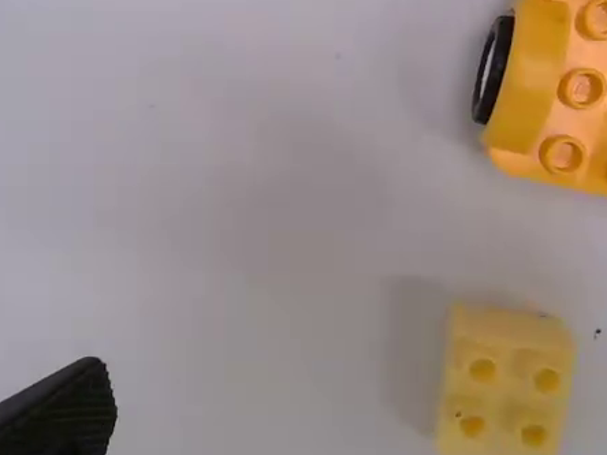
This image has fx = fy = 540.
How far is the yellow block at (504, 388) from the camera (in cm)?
13.6
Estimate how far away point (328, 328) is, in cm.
16.4
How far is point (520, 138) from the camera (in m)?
0.123
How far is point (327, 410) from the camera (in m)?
0.170
